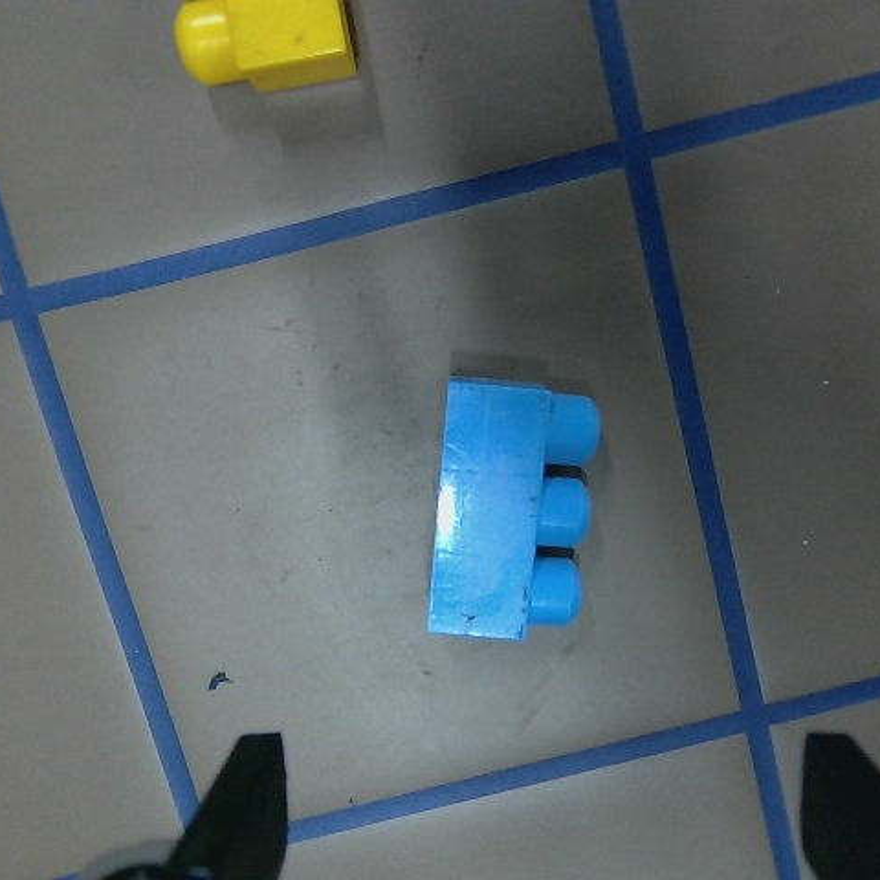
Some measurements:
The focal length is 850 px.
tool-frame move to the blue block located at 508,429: 0.004 m left, then 0.046 m up, then 0.151 m forward.
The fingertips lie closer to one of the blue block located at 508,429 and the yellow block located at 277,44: the blue block.
